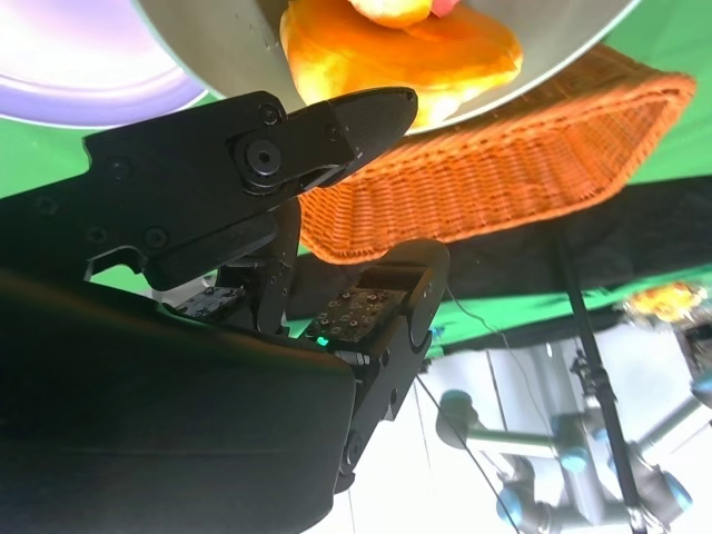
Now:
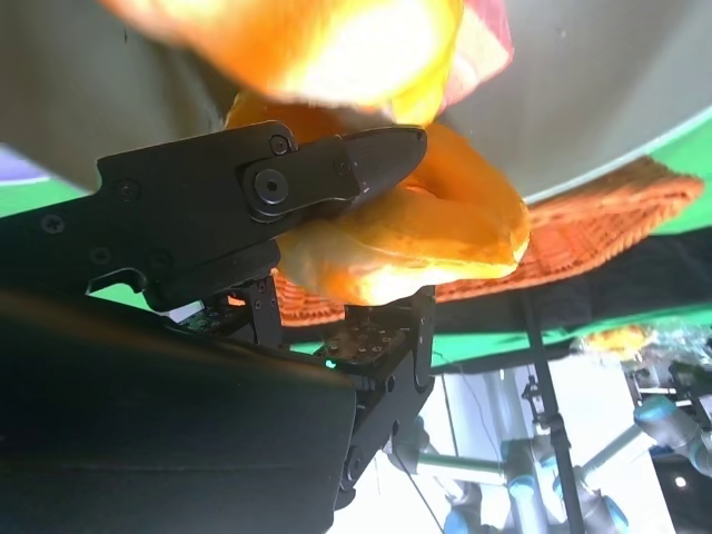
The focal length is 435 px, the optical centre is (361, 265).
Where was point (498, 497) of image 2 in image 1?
[552, 476]
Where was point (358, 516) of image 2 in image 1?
[411, 496]
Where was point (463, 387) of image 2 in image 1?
[510, 364]
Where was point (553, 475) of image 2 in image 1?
[607, 449]
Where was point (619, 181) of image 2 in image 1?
[614, 84]
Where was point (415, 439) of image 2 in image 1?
[463, 416]
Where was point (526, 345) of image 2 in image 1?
[569, 309]
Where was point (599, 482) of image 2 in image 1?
[657, 457]
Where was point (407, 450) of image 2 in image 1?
[459, 425]
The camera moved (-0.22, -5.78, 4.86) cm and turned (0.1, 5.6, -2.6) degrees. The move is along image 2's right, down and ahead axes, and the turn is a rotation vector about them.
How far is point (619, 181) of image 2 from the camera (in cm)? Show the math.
In image 1: (614, 84)
Lens distortion: small
Corrected for the turn = (614, 84) rotated by (-0.1, -5.6, 2.6) degrees = (567, 104)
Disparity in y = 104 - 181 = -77 px
Pixels from centre = 104 - 265 = -161 px
Depth = (focal length * move down - pixels from centre * move ahead) / disparity = (435 * (-5.78) - (-161) * 4.86) / (-77) = (-2514.3 - (-782.46)) / (-77) = -1731.84 / (-77) = 22.5 cm
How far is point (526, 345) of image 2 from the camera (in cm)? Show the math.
In image 1: (569, 309)
Lens distortion: small
Corrected for the turn = (569, 309) rotated by (-0.1, -5.6, 2.6) degrees = (517, 316)
Disparity in y = 316 - 345 = -29 px
Pixels from centre = 316 - 265 = 51 px
Depth = (focal length * move down - pixels from centre * move ahead) / disparity = (435 * (-5.78) - 51 * 4.86) / (-29) = (-2514.3 - 247.86) / (-29) = -2762.16 / (-29) = 95.2 cm
